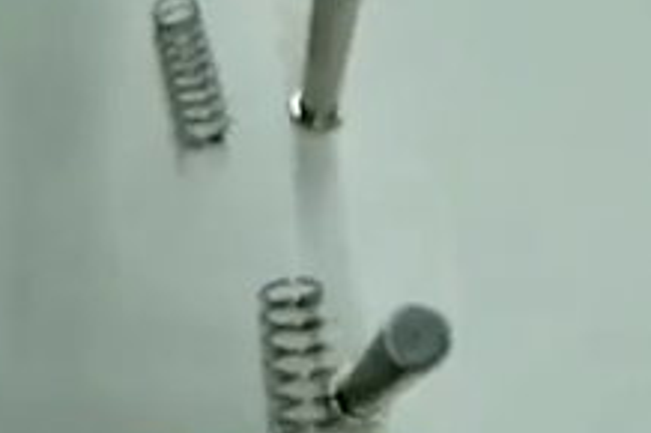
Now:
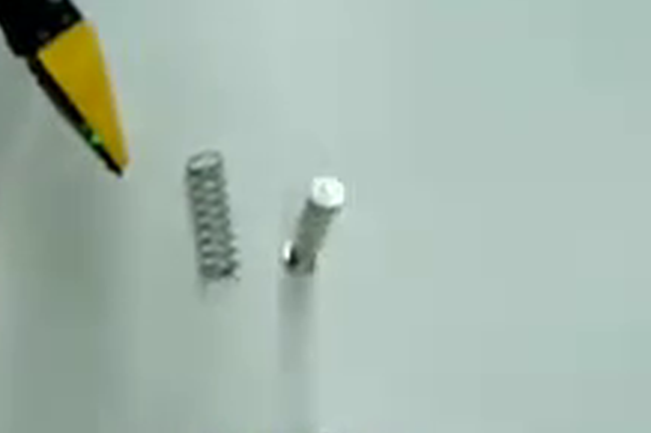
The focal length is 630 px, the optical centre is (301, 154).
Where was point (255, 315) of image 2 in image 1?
[257, 187]
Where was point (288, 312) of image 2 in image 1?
[303, 181]
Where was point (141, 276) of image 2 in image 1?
[101, 152]
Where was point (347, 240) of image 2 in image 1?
[372, 86]
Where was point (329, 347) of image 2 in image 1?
[367, 220]
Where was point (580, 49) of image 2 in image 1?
out of view
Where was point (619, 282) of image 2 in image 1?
out of view
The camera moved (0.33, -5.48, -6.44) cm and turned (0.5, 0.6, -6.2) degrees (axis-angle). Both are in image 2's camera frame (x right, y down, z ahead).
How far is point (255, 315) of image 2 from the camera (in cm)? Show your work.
In image 1: (257, 187)
Lens distortion: small
Corrected for the turn = (257, 187) rotated by (-0.5, -0.6, 6.2) degrees = (247, 187)
Shift in y = 187 − 315 = -128 px
Pixels from centre = 187 − 154 = 33 px
Depth = (focal length × move down − pixels from centre × move ahead) / shift = (630 × (-5.48) − 33 × (-6.44)) / (-128) = (-3452.4 − (-212.52)) / (-128) = -3239.88 / (-128) = 25.3 cm
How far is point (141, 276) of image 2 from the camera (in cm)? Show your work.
In image 1: (101, 152)
Lens distortion: small
Corrected for the turn = (101, 152) rotated by (-0.5, -0.6, 6.2) degrees = (95, 135)
Shift in y = 135 − 276 = -141 px
Pixels from centre = 135 − 154 = -19 px
Depth = (focal length × move down − pixels from centre × move ahead) / shift = (630 × (-5.48) − (-19) × (-6.44)) / (-141) = (-3452.4 − 122.36) / (-141) = -3574.76 / (-141) = 25.4 cm
